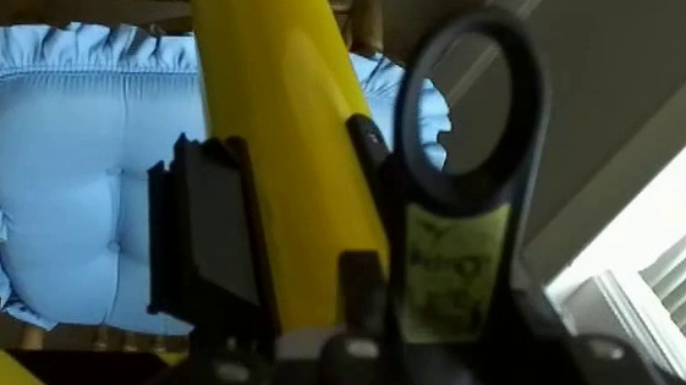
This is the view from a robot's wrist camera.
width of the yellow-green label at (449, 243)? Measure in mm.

About 15 mm.

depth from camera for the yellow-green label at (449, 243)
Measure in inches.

About 5.7 in.

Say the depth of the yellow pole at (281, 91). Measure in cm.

About 30.2 cm.

